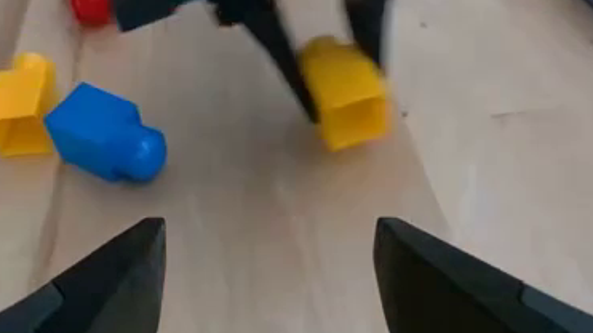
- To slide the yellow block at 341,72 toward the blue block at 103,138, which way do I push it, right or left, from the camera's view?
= left
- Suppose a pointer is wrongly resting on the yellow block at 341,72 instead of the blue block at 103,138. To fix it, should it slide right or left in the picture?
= left
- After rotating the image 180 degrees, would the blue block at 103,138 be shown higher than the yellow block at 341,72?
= yes
